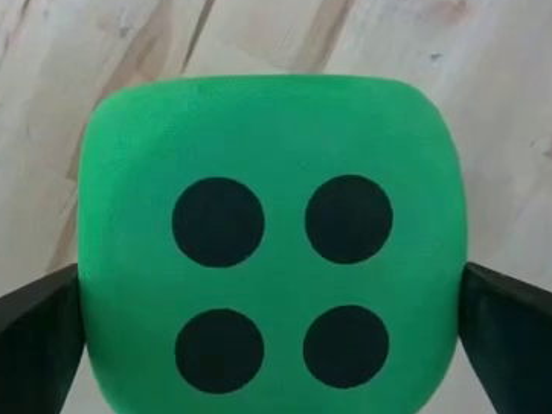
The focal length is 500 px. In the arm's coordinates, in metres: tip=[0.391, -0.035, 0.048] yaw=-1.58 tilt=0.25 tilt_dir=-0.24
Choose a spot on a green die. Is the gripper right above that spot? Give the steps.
Green die: at (273, 195)
Where the gripper would land: (274, 280)
Gap right in the picture ≈ -0.002 m
Gap up in the picture ≈ 0.021 m
Picture right, in the arm's axes = (cos(yaw), sin(yaw)) = (cos(-1.58), sin(-1.58)) = (-0.009, -1.000)
Picture up, in the arm's axes = (-sin(yaw), cos(yaw)) = (1.000, -0.009)
Move = gap right * picture right + gap up * picture up = -0.002 * (-0.009, -1.000) + 0.021 * (1.000, -0.009) = (0.021, 0.002) m
Target = tip + move = (0.391, -0.035) + (0.021, 0.002) = (0.412, -0.033) m
Length of the move = sqrt(0.021^2 + 0.002^2) = 0.021 m
Lined up (within 0.02 m)? 0.021 >= 0.02, so no
